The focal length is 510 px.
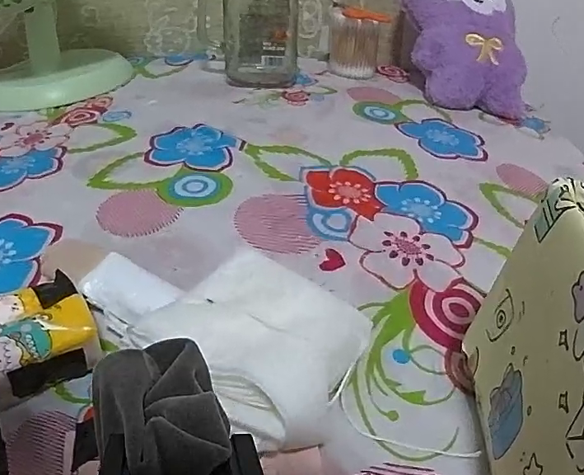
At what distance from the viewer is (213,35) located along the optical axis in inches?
24.01

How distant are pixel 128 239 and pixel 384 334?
0.148 metres

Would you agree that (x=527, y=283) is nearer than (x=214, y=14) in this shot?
Yes

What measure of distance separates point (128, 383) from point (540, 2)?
714 millimetres

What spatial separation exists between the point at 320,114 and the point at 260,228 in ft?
0.655

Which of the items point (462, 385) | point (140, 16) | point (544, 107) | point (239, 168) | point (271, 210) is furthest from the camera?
point (544, 107)

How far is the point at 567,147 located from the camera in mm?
487

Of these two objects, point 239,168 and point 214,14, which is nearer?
point 239,168

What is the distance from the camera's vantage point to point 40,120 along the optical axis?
1.409 ft

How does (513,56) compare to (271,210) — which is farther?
(513,56)

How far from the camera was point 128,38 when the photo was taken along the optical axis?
23.68 inches

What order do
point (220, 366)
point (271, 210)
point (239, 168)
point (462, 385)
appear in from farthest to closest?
point (239, 168) → point (271, 210) → point (462, 385) → point (220, 366)

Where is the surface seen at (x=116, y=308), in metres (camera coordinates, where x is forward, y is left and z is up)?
(0.215, 0.078, -0.031)

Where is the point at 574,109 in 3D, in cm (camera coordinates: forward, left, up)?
(67.0, -43.5, 20.6)

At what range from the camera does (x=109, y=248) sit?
0.268 meters

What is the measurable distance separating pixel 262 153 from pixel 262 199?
0.220 ft

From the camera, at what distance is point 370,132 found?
430mm

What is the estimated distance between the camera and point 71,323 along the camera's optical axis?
0.188 metres

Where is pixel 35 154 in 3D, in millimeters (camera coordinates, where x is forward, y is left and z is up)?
(370, 202, 73)

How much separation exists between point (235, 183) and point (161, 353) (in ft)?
0.718

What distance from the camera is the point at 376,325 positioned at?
237mm

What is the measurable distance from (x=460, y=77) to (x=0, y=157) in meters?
0.447

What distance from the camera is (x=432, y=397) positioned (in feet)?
0.672
